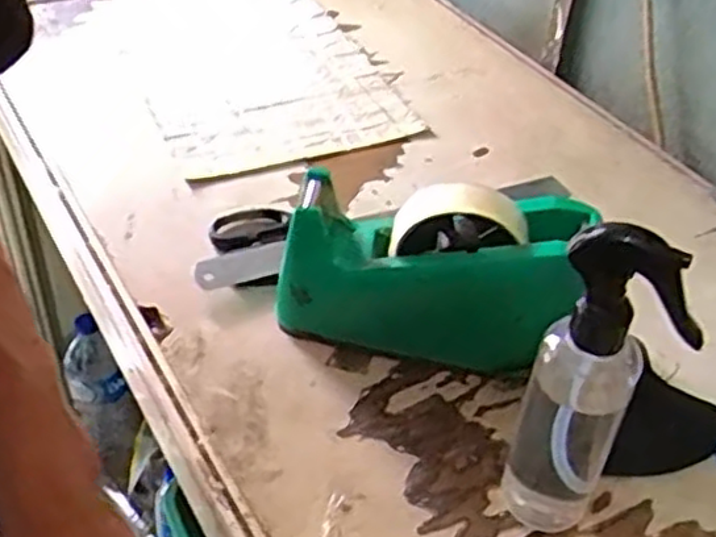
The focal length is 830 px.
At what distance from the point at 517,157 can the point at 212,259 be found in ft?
0.974

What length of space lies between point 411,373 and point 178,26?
1.708ft

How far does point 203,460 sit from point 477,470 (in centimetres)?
16.1

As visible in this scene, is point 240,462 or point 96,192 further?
point 96,192

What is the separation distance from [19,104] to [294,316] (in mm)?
367

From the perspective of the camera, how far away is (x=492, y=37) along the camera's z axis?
91.8 cm

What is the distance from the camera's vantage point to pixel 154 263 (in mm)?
598

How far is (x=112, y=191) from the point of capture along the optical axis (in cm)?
65.9

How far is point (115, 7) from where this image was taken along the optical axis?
0.895m

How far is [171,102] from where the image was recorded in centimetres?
74.9

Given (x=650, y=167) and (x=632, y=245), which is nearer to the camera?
(x=632, y=245)

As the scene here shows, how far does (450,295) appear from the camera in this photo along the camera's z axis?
1.682 feet

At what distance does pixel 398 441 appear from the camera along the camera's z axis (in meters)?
0.502

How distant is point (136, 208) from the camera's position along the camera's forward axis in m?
0.647

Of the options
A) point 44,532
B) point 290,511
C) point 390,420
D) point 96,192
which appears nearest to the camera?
point 44,532

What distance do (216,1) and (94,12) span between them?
0.131 meters

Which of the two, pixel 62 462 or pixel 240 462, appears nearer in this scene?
pixel 62 462

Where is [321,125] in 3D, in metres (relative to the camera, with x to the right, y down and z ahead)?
(-0.032, -0.128, 0.742)

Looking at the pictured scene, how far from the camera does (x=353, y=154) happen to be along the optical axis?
0.708 metres

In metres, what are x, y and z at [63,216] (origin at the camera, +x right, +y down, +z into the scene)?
(-0.230, -0.041, 0.653)

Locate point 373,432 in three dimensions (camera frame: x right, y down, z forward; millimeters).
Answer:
(9, 99, 506)

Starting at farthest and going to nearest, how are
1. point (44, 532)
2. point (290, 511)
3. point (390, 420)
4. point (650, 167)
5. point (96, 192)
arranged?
point (650, 167)
point (96, 192)
point (390, 420)
point (290, 511)
point (44, 532)

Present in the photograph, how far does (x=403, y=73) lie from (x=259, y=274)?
1.115ft
